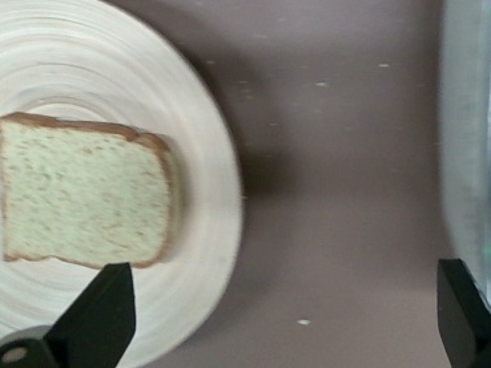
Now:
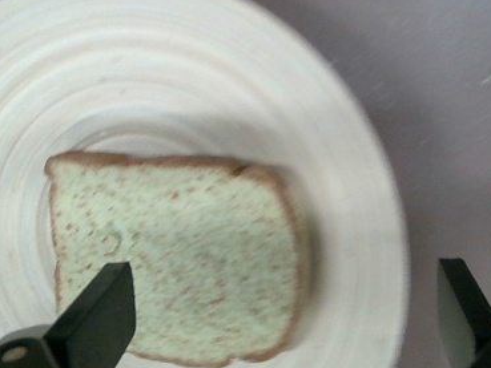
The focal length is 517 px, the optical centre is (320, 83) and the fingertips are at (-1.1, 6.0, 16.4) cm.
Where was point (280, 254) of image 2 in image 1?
[158, 197]
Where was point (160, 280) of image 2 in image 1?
[76, 209]
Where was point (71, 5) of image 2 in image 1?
[13, 9]
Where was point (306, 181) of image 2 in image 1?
[181, 147]
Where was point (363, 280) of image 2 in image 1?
[214, 218]
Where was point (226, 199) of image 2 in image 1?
[123, 157]
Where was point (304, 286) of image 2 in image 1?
[175, 219]
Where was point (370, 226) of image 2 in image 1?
[220, 182]
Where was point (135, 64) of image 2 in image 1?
[62, 54]
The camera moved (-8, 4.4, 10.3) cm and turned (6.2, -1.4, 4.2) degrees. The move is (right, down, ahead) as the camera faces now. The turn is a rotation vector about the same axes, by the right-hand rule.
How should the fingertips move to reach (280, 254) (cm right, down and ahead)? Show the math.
In image 1: (158, 197)
Lens distortion: small
Without the rotation = (158, 197) rotated by (-6.2, 1.4, -4.2) degrees = (178, 268)
Shift in x = 178 − 280 = -102 px
Pixels from centre = 178 − 320 = -142 px
Depth = (focal length × move right − pixels from centre × move ahead) / shift = (517 × (-8) − (-142) × 10.3) / (-102) = (-4136 − (-1462.6)) / (-102) = -2673.4 / (-102) = 26.2 cm
Right of the camera = (x − centre x) × depth / focal length = (280 − 320) × 26.2 / 517 = -2.0 cm
Down from the camera = (y − centre y) × depth / focal length = (254 − 83) × 26.2 / 517 = 8.7 cm
Offset = (right, down, depth) − fingertips = (-2.0, 8.7, 26.2) − (-1.1, 6.0, 16.4) = (-0.9, 2.7, 9.8) cm
Would the fingertips close on that exact spot? no
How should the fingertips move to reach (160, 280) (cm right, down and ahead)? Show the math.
In image 1: (76, 209)
Lens distortion: small
Without the rotation = (76, 209) rotated by (-6.2, 1.4, -4.2) degrees = (95, 286)
Shift in x = 95 − 160 = -65 px
Pixels from centre = 95 − 320 = -225 px
Depth = (focal length × move right − pixels from centre × move ahead) / shift = (517 × (-8) − (-225) × 10.3) / (-65) = (-4136 − (-2317.5)) / (-65) = -1818.5 / (-65) = 28.0 cm
Right of the camera = (x − centre x) × depth / focal length = (160 − 320) × 28.0 / 517 = -8.7 cm
Down from the camera = (y − centre y) × depth / focal length = (280 − 83) × 28.0 / 517 = 10.7 cm
Offset = (right, down, depth) − fingertips = (-8.7, 10.7, 28.0) − (-1.1, 6.0, 16.4) = (-7.6, 4.7, 11.6) cm
Would the fingertips close on that exact spot? no
